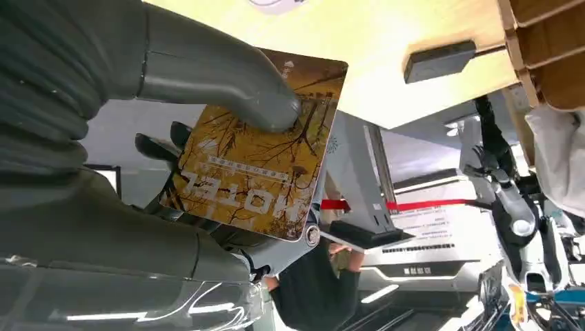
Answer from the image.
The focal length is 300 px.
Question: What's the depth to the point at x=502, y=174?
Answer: 1618 mm

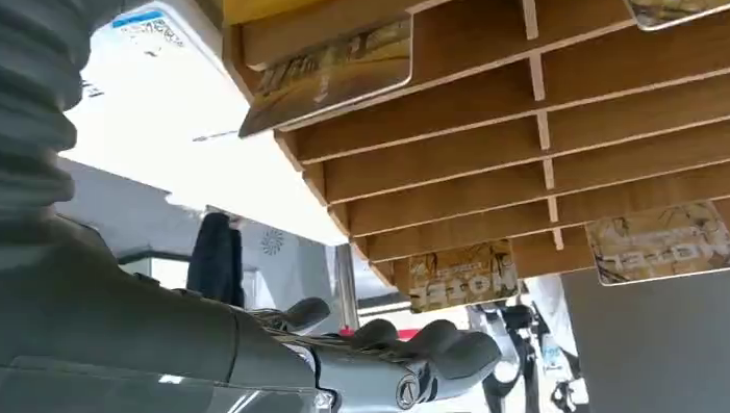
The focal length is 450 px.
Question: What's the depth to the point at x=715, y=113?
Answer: 160 mm

